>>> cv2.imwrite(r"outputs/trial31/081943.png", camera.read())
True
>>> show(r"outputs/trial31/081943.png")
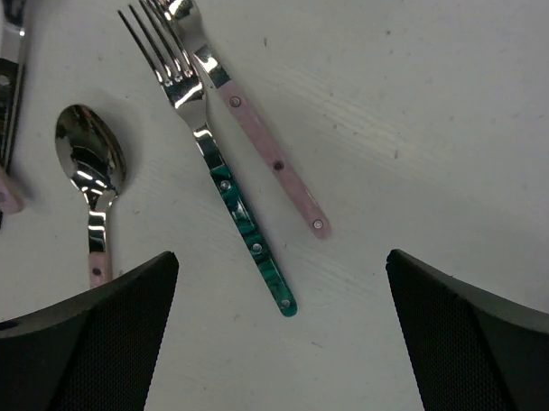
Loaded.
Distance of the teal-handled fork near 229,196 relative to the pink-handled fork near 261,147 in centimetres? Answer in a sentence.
That's roughly 3.7 centimetres.
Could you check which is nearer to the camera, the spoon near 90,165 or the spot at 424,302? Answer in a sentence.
Pretty sure it's the spot at 424,302.
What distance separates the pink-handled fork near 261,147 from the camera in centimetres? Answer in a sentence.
I'd estimate 22.3 centimetres.
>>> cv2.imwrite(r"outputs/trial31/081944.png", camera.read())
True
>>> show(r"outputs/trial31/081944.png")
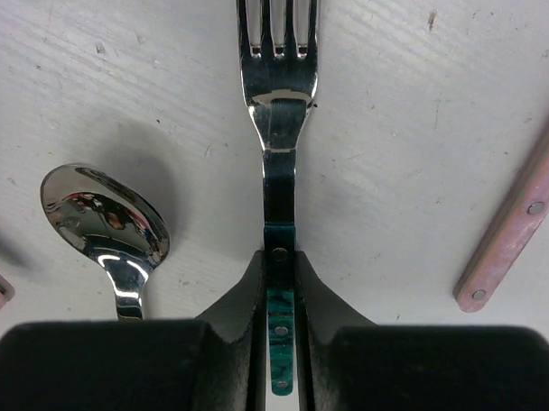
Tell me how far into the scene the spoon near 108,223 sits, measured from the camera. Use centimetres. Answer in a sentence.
Its depth is about 11.5 centimetres.
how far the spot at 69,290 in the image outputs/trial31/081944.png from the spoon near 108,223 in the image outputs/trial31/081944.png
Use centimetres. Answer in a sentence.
That's roughly 7.2 centimetres.
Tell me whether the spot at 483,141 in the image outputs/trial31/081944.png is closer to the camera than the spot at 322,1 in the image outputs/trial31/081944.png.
no
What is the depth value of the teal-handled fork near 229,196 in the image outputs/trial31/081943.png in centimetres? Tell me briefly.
Looks like 22.7 centimetres.
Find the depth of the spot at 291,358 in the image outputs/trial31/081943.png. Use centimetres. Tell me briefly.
Close to 26.6 centimetres.
